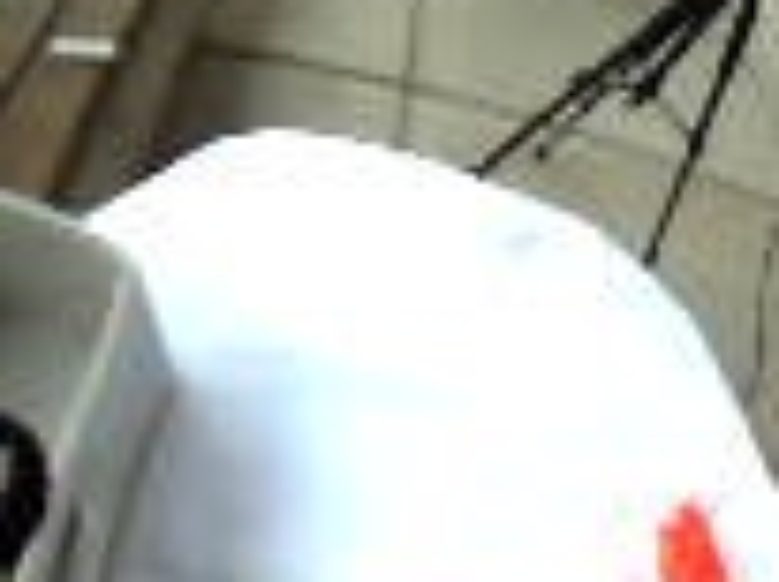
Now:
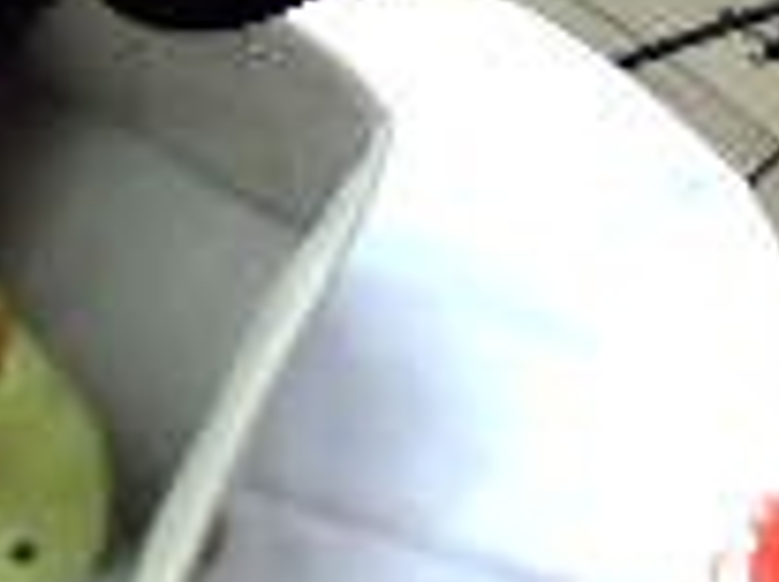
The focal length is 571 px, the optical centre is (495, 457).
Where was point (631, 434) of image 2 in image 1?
[512, 467]
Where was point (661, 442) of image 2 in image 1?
[548, 467]
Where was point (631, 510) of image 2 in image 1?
[532, 537]
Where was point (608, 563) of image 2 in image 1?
out of view
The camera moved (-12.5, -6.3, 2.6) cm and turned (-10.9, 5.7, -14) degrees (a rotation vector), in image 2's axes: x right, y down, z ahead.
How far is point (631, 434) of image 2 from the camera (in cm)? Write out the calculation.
Match in image 1: (512, 467)
Lens distortion: small
Without the rotation = (512, 467) rotated by (10.9, -5.7, 14) degrees = (466, 355)
Parallax in x = 466 - 631 = -165 px
Pixels from centre = 466 - 495 = -29 px
Depth = (focal length * move right - pixels from centre * move ahead) / parallax = (571 * (-12.5) - (-29) * 2.6) / (-165) = (-7137.5 - (-75.4)) / (-165) = -7062.1 / (-165) = 42.8 cm
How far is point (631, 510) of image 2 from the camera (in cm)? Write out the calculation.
Match in image 1: (532, 537)
Lens distortion: small
Without the rotation = (532, 537) rotated by (10.9, -5.7, 14) degrees = (468, 428)
Parallax in x = 468 - 631 = -163 px
Pixels from centre = 468 - 495 = -27 px
Depth = (focal length * move right - pixels from centre * move ahead) / parallax = (571 * (-12.5) - (-27) * 2.6) / (-163) = (-7137.5 - (-70.2)) / (-163) = -7067.3 / (-163) = 43.4 cm
